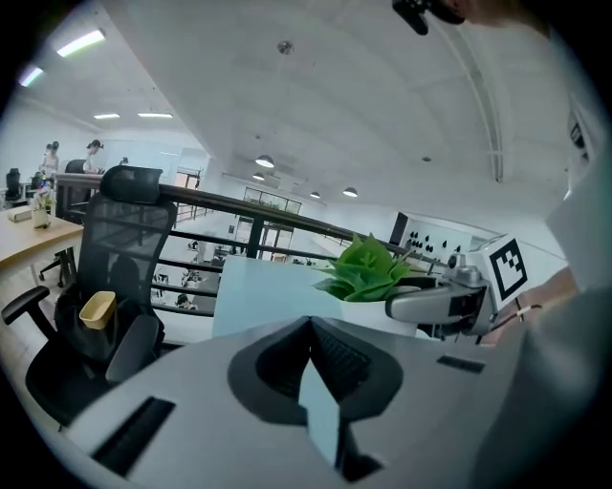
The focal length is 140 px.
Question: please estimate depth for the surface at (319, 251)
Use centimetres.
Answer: Roughly 818.0 centimetres from the viewpoint.

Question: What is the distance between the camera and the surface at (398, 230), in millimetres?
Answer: It's roughly 5179 millimetres from the lens.

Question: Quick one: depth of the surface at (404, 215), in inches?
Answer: Estimated at 201.4 inches.

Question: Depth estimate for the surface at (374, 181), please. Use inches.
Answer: Approximately 203.6 inches.

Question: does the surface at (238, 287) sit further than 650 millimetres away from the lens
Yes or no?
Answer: no

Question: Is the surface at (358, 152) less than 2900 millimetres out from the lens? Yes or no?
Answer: no

